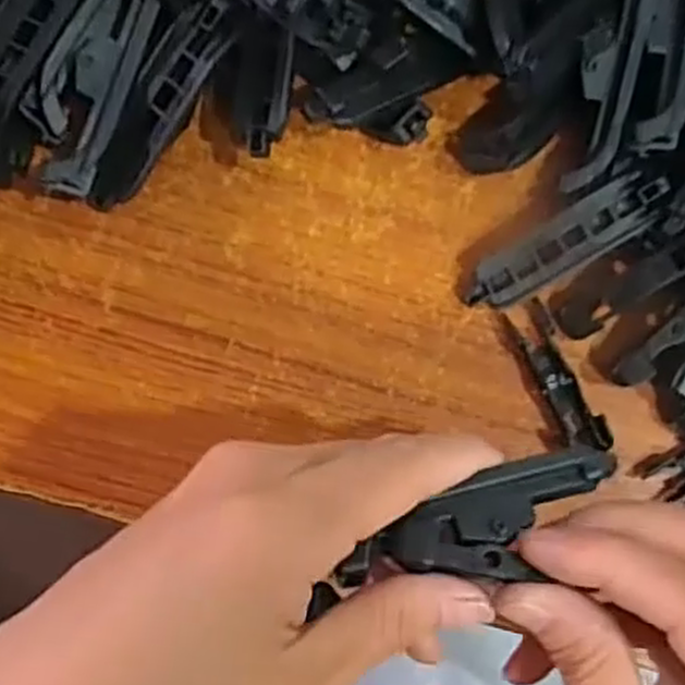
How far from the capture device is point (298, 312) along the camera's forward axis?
0.288 meters

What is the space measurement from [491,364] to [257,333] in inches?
3.07

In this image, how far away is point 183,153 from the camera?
29.4 cm

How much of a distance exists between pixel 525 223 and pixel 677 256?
0.168 feet

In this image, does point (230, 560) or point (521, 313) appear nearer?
point (230, 560)

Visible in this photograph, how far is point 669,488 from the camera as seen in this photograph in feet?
0.935

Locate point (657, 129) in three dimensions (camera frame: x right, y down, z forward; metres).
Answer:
(0.099, -0.067, 0.274)

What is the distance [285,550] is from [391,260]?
0.455ft

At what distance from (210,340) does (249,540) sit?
120mm

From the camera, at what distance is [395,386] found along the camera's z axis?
28.6cm

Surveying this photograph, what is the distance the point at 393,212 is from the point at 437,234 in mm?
16

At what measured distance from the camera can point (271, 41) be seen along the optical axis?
0.281m

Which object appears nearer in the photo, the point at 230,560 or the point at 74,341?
the point at 230,560

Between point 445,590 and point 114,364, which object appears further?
point 114,364

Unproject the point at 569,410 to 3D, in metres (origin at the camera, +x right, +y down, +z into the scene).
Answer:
(0.076, 0.023, 0.290)

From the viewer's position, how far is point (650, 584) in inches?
7.40

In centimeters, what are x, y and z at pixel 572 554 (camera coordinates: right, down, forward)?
(5.3, 4.9, 19.6)

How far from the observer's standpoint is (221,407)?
282 millimetres

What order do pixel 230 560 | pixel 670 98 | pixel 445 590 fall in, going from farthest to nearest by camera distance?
pixel 670 98, pixel 445 590, pixel 230 560

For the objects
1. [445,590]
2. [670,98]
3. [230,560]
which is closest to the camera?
[230,560]

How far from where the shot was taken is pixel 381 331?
289 mm

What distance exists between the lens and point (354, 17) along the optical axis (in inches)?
10.90

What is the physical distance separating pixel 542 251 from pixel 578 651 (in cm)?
13.3
